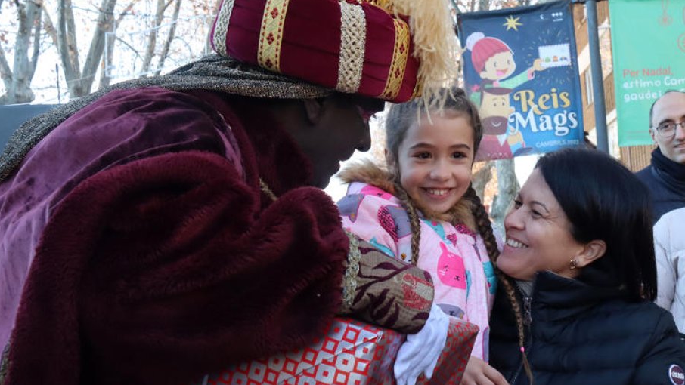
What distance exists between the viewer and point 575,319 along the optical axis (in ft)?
8.28

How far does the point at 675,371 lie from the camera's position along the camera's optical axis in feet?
7.76

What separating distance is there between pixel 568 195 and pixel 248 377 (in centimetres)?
141

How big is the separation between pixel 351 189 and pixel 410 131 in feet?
1.11

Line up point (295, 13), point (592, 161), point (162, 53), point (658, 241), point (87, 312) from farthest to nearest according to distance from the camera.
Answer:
point (162, 53), point (658, 241), point (592, 161), point (295, 13), point (87, 312)

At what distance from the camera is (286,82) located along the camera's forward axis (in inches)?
72.1

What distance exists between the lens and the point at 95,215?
4.61 ft

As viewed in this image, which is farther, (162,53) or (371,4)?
(162,53)

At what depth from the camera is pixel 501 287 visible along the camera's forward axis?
2.69 metres

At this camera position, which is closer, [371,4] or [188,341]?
[188,341]

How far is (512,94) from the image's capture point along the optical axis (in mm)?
7580

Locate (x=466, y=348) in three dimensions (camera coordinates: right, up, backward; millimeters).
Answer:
(238, -300, -1675)

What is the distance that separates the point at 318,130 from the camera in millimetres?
1941

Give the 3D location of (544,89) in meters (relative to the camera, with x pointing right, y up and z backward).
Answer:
(1.76, 0.90, -7.51)

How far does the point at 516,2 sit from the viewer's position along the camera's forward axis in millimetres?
19221

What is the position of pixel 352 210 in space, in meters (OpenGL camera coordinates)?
(0.03, -0.05, -2.71)

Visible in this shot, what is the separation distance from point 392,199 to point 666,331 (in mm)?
925

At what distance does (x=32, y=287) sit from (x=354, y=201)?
1422 mm

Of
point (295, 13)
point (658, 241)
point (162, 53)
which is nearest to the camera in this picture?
point (295, 13)

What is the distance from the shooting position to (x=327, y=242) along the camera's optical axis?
4.90 feet

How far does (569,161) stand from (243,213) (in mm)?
1469

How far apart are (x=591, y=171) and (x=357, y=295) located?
1305mm

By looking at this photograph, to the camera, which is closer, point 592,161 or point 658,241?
point 592,161
